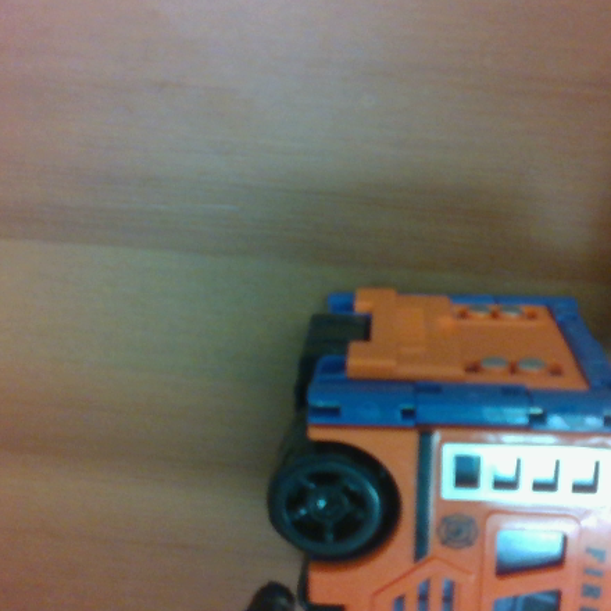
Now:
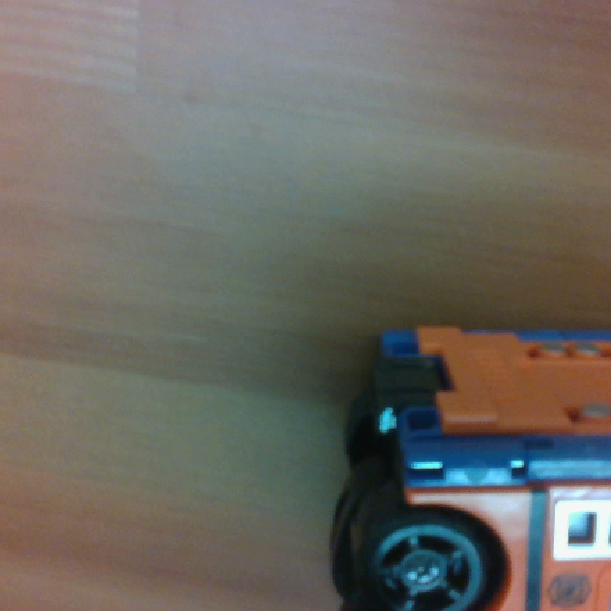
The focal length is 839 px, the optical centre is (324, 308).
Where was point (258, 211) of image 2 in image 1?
[261, 64]
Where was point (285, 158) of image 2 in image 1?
[284, 7]
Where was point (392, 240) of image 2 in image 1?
[394, 83]
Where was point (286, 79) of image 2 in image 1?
out of view
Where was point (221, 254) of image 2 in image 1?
[227, 113]
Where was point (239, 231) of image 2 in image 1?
[243, 86]
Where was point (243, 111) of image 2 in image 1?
out of view
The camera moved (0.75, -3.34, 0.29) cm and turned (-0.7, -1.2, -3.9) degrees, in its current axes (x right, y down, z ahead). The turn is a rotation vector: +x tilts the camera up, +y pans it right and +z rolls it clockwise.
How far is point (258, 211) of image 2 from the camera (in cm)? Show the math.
In image 1: (261, 64)
Lens distortion: small
With the camera's turn undone = (261, 64) rotated by (0.7, 1.2, 3.9) degrees = (296, 50)
Parallax in y = 50 - 211 = -161 px
Pixels from centre = 50 - 308 = -258 px
Depth = (focal length · move down - pixels from centre · move ahead) / parallax = (839 · (-3.34) - (-258) · 0.29) / (-161) = (-2802.26 - (-74.82)) / (-161) = -2727.44 / (-161) = 16.9 cm
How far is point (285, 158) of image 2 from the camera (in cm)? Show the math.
In image 1: (284, 7)
Lens distortion: small
With the camera's turn undone = (284, 7) rotated by (0.7, 1.2, 3.9) degrees = (322, -6)
Parallax in y = -6 - 158 = -164 px
Pixels from centre = -6 - 308 = -314 px
Depth = (focal length · move down - pixels from centre · move ahead) / parallax = (839 · (-3.34) - (-314) · 0.29) / (-164) = (-2802.26 - (-91.06)) / (-164) = -2711.2 / (-164) = 16.5 cm
